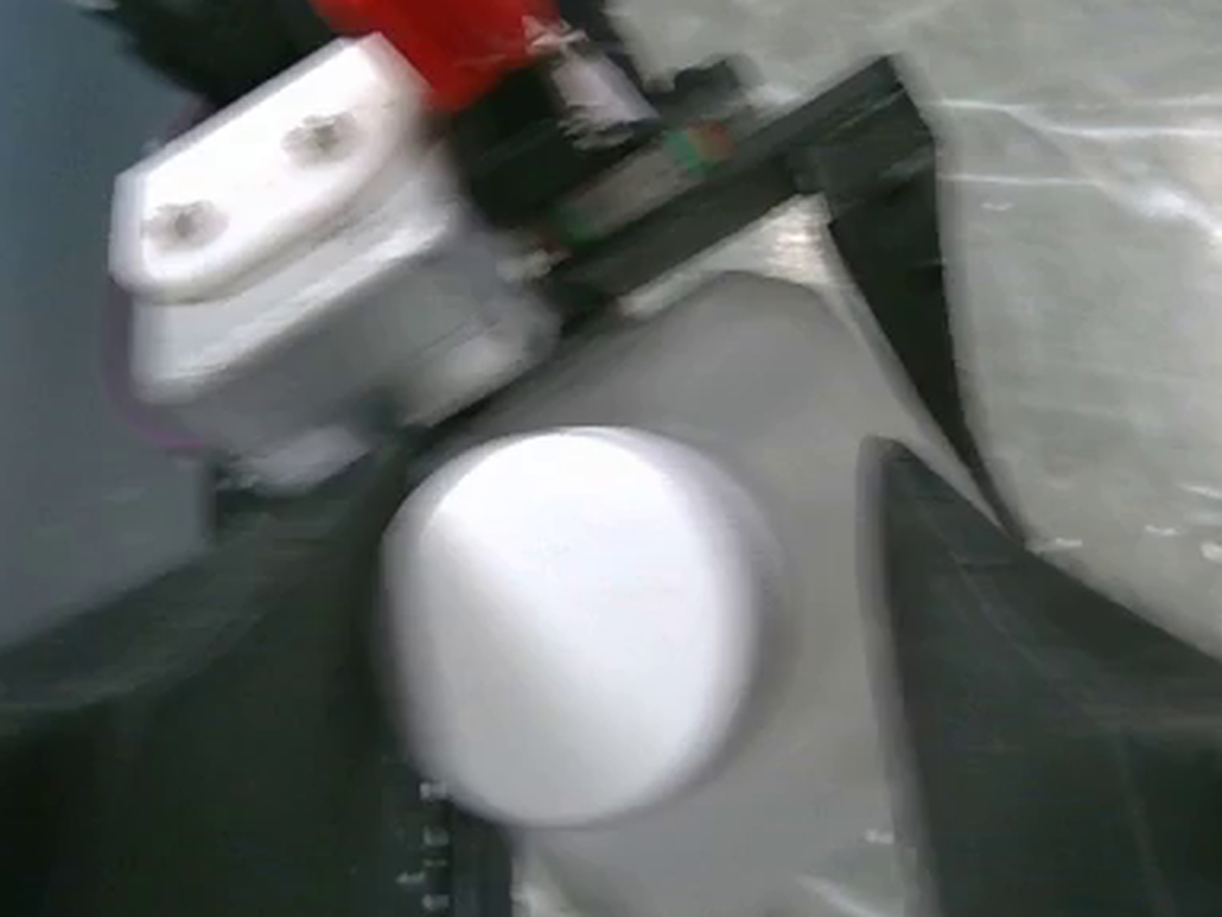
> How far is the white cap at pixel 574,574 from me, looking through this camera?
12.2 cm
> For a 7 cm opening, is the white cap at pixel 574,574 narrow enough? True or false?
True
